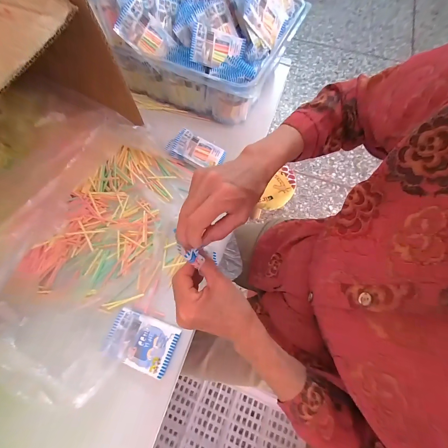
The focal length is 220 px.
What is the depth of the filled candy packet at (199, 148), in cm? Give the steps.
Edges: (174, 137), (221, 163)
True size ≈ 11.5 cm
Size in pixels = √((221 − 174)² + (163 − 137)²) = 54 px
Distance = focal length × true size / size in pixels = 220 × 11.5 / 54 = 46.9 cm
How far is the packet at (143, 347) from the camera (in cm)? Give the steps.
Edges: (109, 330), (172, 356)
True size ≈ 10.4 cm
Size in pixels = √((172 − 109)² + (356 − 330)²) = 68 px
Distance = focal length × true size / size in pixels = 220 × 10.4 / 68 = 33.6 cm
